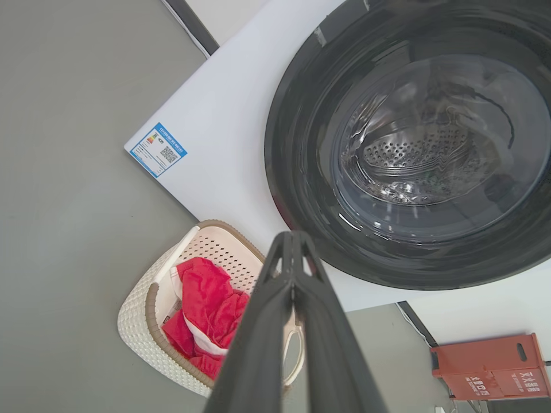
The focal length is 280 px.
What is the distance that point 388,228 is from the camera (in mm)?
561

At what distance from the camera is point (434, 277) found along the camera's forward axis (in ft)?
1.692

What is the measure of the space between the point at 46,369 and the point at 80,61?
0.593 meters

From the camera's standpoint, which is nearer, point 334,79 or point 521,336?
point 334,79

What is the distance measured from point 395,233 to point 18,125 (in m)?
0.700

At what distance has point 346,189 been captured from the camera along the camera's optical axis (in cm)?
53.1

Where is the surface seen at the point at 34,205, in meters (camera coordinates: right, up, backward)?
(-0.372, 0.001, -0.453)

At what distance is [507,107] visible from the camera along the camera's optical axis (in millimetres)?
367

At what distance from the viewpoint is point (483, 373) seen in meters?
1.475

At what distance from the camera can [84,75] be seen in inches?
24.45

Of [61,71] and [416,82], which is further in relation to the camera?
[61,71]

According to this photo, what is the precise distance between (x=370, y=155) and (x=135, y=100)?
1.859 feet

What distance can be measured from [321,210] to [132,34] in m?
0.698

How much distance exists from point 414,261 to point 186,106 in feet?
1.664

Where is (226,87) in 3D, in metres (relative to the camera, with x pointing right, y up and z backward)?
(-0.076, 0.187, -0.457)

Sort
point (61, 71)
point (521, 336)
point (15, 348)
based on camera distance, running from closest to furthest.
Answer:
point (15, 348)
point (61, 71)
point (521, 336)

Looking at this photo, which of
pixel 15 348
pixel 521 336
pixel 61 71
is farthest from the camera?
pixel 521 336

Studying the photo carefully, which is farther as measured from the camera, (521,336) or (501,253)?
(521,336)

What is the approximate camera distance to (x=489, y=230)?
18.90 inches

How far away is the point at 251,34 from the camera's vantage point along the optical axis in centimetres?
39.9

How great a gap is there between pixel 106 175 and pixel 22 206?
152mm

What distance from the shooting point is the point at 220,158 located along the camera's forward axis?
55.9cm

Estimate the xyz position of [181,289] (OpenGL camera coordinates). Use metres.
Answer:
(-0.185, -0.165, -0.565)
